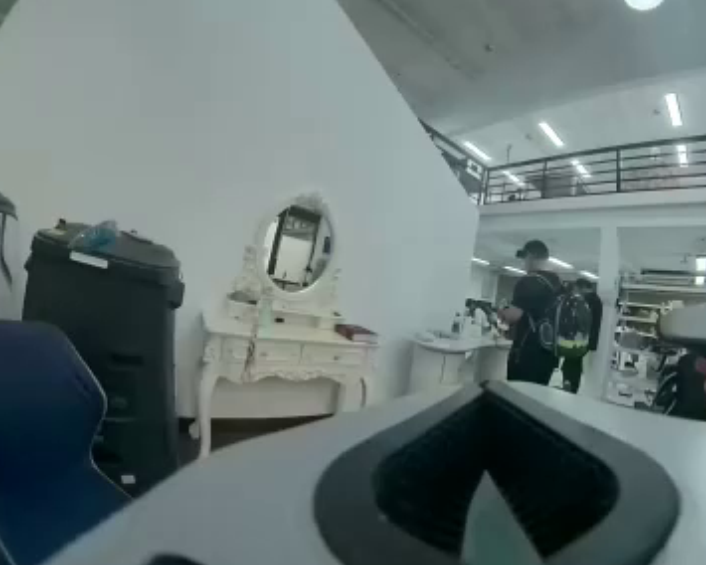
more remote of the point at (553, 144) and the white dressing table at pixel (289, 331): the point at (553, 144)
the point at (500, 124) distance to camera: 5.85 meters
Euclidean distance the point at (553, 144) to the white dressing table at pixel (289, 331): 7.50 meters
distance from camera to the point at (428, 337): 2.33 meters
